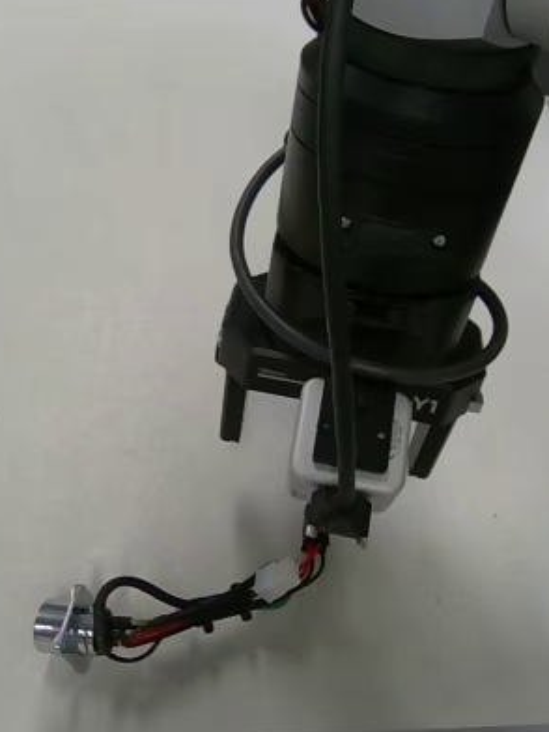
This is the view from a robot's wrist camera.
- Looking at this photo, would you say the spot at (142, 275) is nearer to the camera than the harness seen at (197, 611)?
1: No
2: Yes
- 1
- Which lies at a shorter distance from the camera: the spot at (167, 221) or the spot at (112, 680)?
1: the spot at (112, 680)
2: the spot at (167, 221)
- 1
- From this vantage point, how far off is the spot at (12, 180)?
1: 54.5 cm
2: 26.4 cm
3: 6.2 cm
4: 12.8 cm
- 1
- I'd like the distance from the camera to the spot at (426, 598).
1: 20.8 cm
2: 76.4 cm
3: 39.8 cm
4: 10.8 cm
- 3
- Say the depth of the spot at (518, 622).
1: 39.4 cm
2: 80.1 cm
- 1
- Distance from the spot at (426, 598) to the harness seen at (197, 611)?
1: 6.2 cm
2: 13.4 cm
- 2
